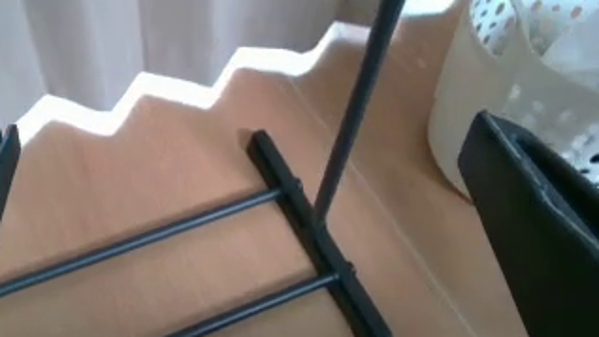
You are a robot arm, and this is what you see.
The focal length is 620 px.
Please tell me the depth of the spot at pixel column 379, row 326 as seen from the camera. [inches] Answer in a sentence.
The estimated depth of the spot at pixel column 379, row 326 from the camera is 34.6 in.
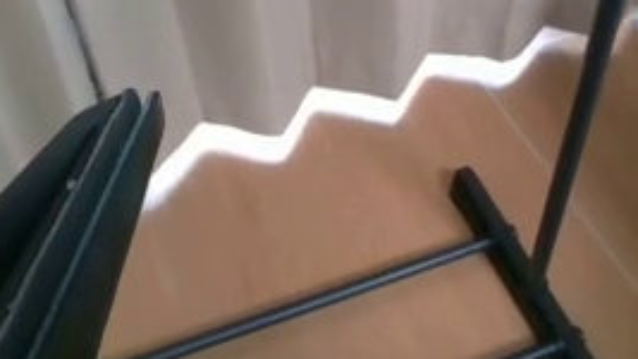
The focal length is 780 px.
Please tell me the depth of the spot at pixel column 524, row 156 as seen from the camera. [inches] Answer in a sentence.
The estimated depth of the spot at pixel column 524, row 156 from the camera is 44.5 in.
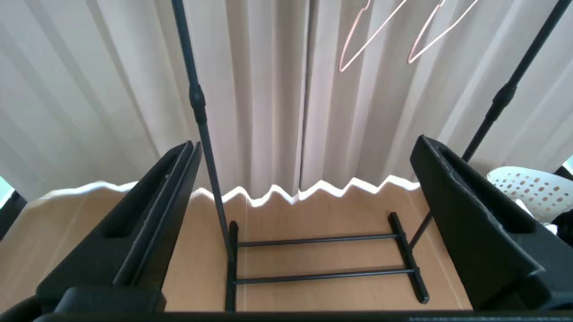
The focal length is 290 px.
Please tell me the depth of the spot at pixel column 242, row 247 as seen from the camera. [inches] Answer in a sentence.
The estimated depth of the spot at pixel column 242, row 247 from the camera is 50.5 in.
